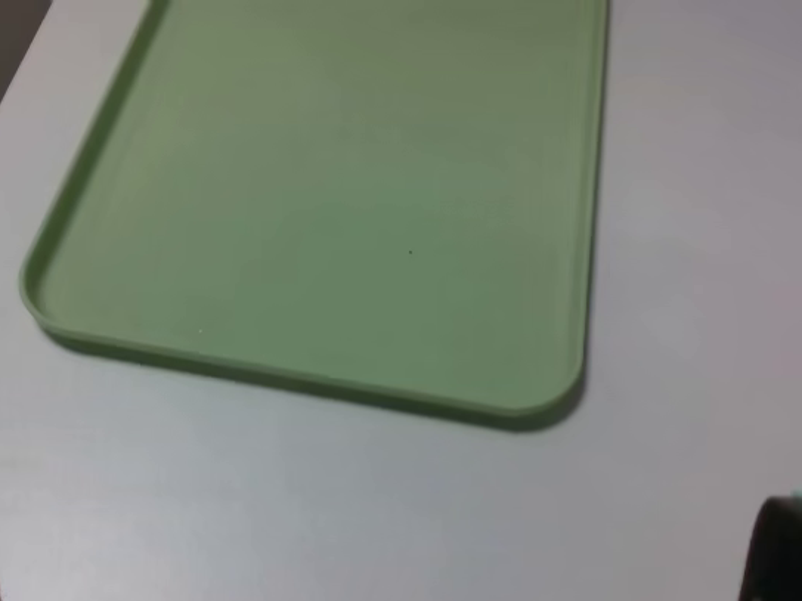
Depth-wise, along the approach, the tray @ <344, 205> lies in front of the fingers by 33.4 centimeters.
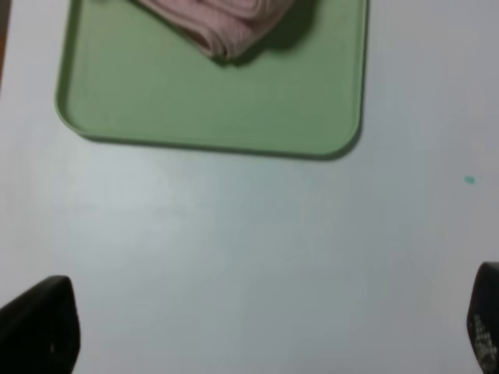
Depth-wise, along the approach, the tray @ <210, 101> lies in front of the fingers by 29.9 centimeters.
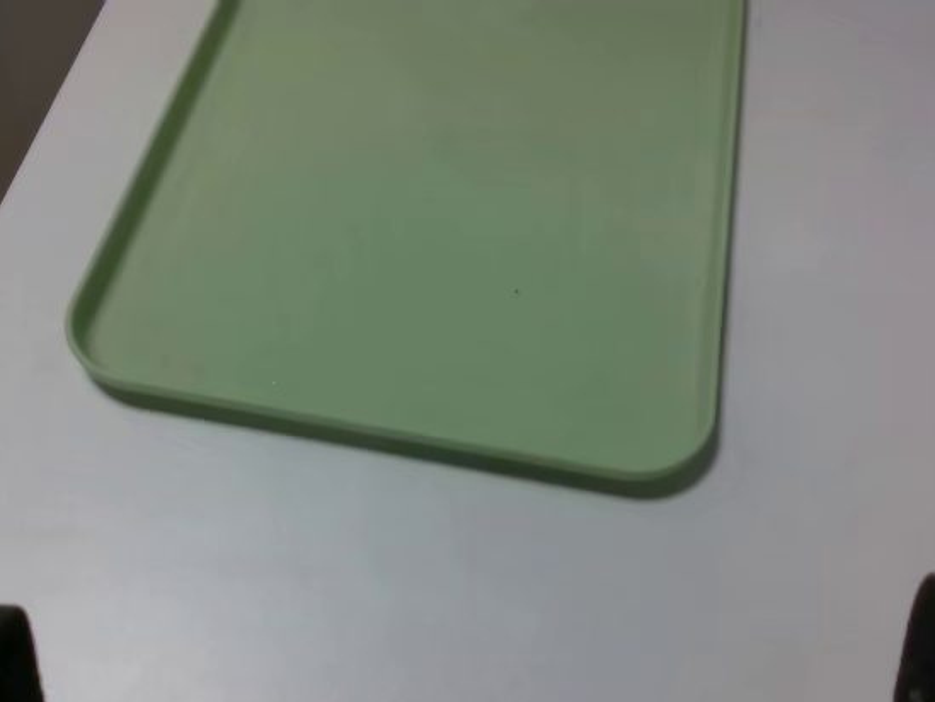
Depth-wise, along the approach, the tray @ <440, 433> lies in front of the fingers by 25.1 centimeters.
